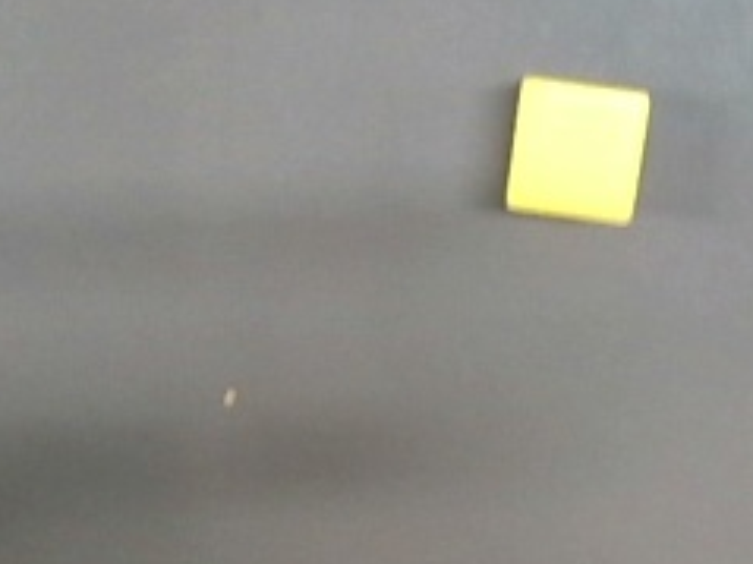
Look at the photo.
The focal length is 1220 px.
Input: To pick up the yellow block, how wide is it across? Round it.
Output: 5 cm.
Input: Along the viewing direction, how far away is the yellow block? Round it.
Output: 47 cm.
